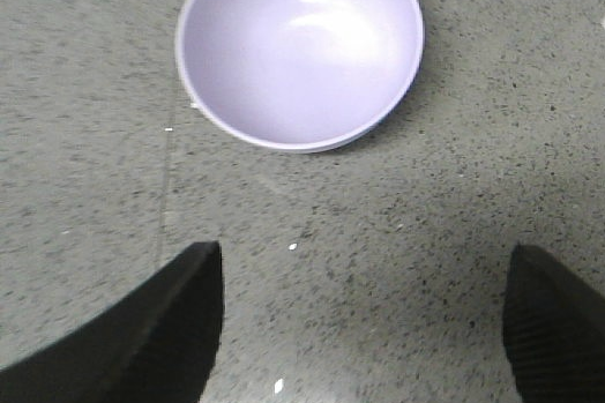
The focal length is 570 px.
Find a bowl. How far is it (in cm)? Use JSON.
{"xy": [298, 44], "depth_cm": 35.9}
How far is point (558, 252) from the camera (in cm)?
32.6
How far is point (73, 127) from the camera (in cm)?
35.4
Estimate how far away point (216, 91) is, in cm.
31.7
